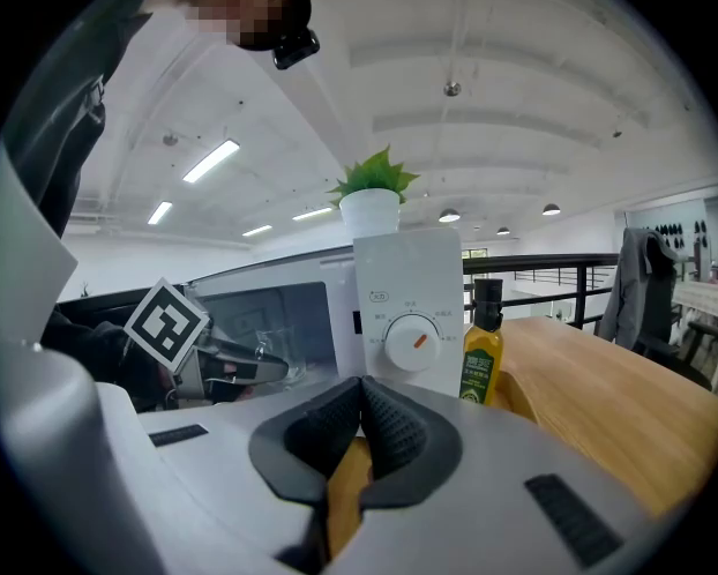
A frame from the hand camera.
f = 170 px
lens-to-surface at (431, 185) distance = 4.59 meters
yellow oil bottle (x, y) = (484, 346)
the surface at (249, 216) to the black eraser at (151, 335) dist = Black eraser not found
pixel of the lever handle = No lever handle visible
